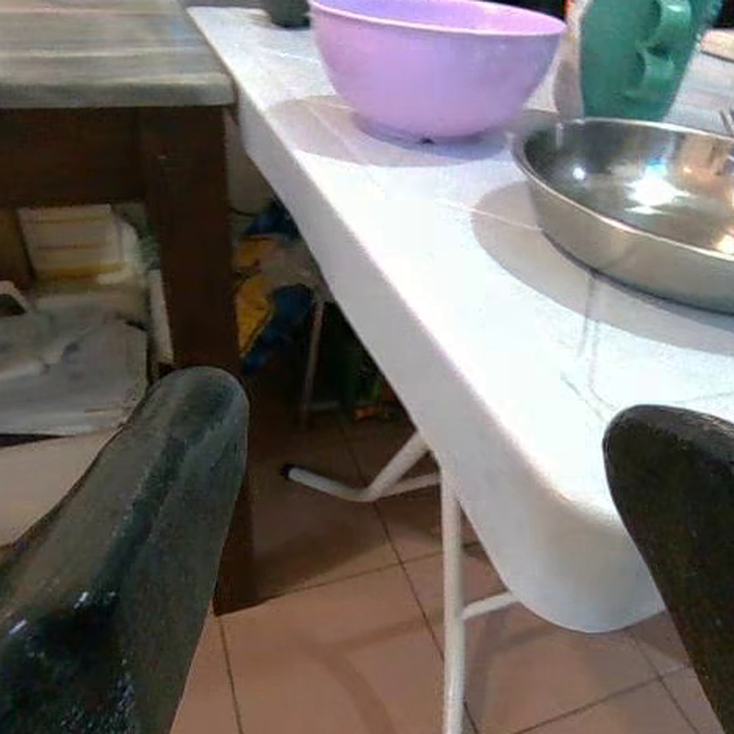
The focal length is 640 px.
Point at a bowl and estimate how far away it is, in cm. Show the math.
Pixel: (424, 69)
Edge pixels: (327, 70), (546, 70)
Span in pixels = 546 - 327 = 219 px
Physical span ≈ 11.7 cm
Depth = focal length × physical span / span in pixels = 640 × 11.7 / 219 = 34.2 cm
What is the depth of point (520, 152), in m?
0.265
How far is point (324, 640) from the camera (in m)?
0.865
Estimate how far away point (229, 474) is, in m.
0.091
